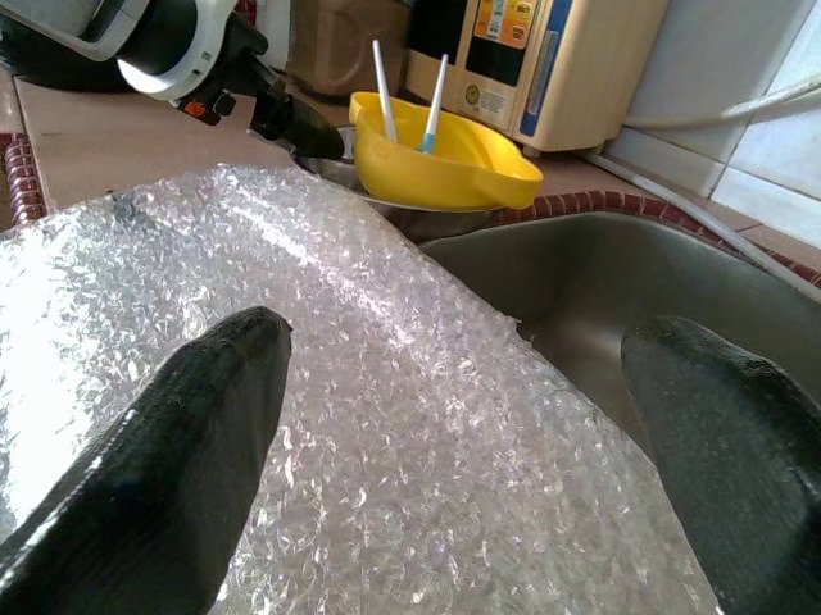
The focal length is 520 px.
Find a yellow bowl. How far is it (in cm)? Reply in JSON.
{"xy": [475, 172], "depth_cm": 30.6}
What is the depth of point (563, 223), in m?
0.46
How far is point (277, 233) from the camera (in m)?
0.26
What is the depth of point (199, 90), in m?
0.30
